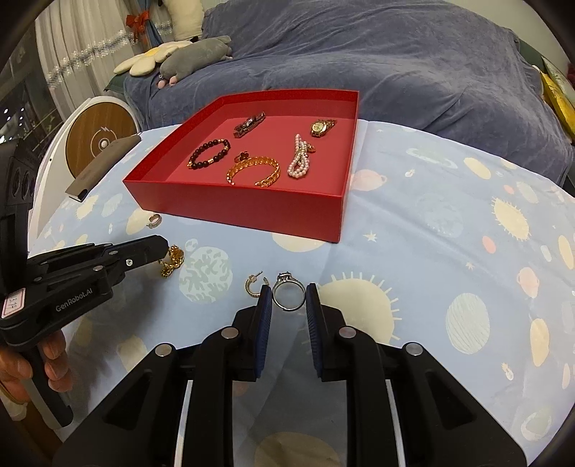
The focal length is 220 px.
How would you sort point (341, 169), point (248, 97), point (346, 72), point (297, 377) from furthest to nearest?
point (346, 72) → point (248, 97) → point (341, 169) → point (297, 377)

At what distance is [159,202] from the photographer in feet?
0.677

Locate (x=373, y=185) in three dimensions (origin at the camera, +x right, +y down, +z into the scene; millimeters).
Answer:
(85, -47, 203)

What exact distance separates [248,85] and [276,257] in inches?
30.71

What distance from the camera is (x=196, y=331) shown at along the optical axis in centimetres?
14.1

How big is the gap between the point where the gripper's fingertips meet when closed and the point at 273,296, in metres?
0.025

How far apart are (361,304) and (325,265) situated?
4.0 cm

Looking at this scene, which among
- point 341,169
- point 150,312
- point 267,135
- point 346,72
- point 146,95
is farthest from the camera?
point 146,95

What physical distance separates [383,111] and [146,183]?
2.263 ft

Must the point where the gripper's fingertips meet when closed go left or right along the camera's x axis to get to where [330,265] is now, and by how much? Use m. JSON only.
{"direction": "right", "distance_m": 0.030}

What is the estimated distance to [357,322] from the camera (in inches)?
5.21

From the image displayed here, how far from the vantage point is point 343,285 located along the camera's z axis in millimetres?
150

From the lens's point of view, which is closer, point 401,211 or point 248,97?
point 401,211

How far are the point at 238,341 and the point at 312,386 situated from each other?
0.237 ft

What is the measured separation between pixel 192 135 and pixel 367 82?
0.581 m

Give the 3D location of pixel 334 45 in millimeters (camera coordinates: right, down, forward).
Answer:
(214, -860, 725)

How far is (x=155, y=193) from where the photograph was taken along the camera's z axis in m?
0.194

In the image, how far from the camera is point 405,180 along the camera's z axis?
0.202 m

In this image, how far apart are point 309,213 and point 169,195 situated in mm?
136

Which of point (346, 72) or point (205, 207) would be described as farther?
point (346, 72)

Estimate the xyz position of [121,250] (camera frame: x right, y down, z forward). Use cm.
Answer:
(-11.4, 1.2, 12.0)

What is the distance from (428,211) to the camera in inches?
6.89

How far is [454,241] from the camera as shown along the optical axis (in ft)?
0.501

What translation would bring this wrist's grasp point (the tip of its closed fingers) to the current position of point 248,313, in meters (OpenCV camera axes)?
(-0.019, -0.001, -0.036)

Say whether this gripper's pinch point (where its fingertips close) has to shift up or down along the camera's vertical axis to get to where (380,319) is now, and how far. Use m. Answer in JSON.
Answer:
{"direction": "down", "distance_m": 0.021}

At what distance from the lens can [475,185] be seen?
0.190m

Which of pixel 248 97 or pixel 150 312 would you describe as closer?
pixel 150 312
